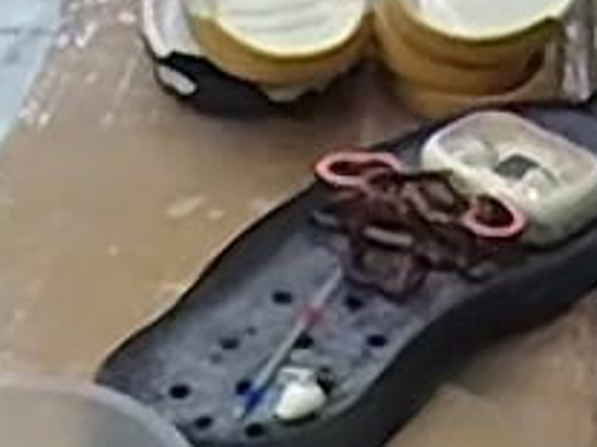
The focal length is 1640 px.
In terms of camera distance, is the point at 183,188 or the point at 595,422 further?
the point at 183,188

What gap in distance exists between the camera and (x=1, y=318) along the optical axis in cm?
66.2

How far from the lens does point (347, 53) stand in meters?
0.736

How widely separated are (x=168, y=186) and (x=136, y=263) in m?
0.063

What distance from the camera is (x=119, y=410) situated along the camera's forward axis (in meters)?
0.512

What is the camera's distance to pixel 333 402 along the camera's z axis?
0.586 metres

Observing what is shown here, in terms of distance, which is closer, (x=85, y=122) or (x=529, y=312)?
(x=529, y=312)

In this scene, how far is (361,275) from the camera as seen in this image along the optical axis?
0.648m

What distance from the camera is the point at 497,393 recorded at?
0.622 meters

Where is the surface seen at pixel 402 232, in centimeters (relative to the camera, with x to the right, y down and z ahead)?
(4.0, 0.3, 63.6)

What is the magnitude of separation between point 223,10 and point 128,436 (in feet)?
1.051

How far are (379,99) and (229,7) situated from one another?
85mm

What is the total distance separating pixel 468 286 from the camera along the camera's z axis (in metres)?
0.643

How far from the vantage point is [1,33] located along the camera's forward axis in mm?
944

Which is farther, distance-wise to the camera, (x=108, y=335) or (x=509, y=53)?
(x=509, y=53)

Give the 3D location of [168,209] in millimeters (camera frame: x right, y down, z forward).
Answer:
(-56, -6, 719)

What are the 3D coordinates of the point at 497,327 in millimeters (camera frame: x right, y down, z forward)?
(77, 40, 637)

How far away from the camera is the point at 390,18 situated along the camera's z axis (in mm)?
761

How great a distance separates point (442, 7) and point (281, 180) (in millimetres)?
122

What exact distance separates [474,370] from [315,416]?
0.076m

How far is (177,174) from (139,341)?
15.3 cm
